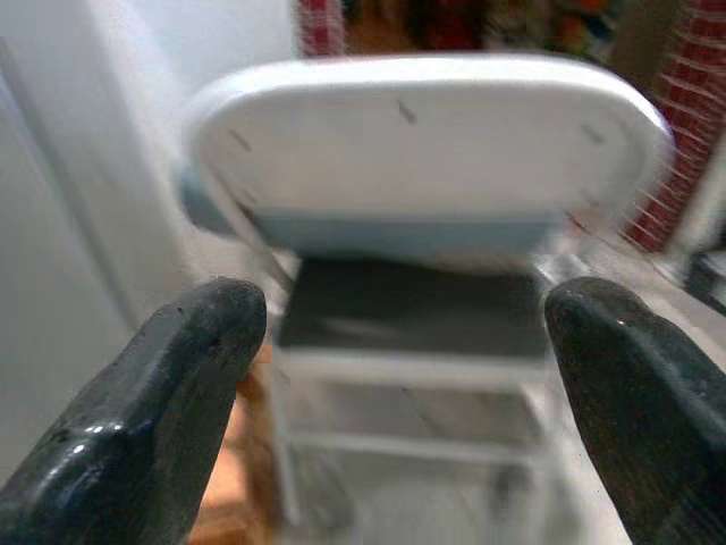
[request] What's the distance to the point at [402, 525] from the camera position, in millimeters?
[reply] 837 mm
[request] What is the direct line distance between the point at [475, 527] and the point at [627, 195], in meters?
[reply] 0.682 m
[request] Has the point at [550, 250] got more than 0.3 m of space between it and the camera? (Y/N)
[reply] Y
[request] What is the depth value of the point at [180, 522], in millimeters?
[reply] 70 mm
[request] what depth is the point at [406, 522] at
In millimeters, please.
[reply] 838 mm
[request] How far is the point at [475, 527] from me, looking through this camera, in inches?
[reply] 32.7 in
